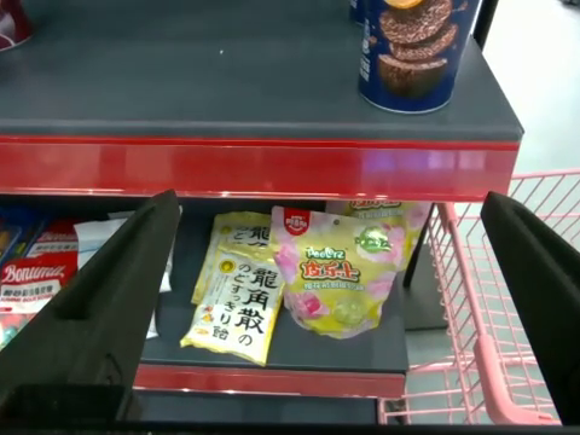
What distance is the surface at 503,396 from the camera at?
Answer: 333 mm
Which object, the surface at 139,225 or the surface at 306,158, has more distance to the camera?
Answer: the surface at 306,158
Does the camera see the surface at 324,313 at a greater distance than the surface at 348,112?
Answer: yes
I'd like to know how much farther the surface at 203,248 is than the surface at 438,71 from where the camera is.
Answer: 474 mm
I want to know how far the surface at 438,71 is from the surface at 324,313.
Answer: 393 mm
how far the surface at 203,248 from the surface at 503,396
Answer: 512 mm
distance from the surface at 139,225 to the surface at 306,158?
Answer: 158 mm
